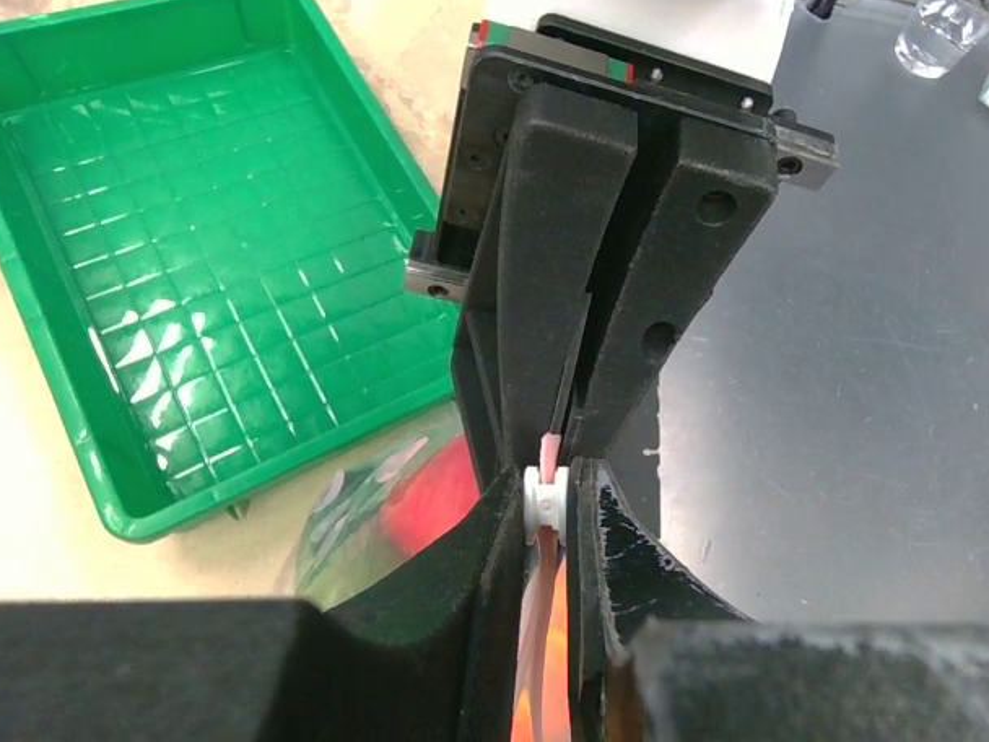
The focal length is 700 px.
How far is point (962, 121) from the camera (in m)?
0.720
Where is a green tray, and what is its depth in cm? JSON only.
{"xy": [204, 197], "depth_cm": 50.0}
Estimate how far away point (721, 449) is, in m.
0.500
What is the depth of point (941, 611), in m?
0.486
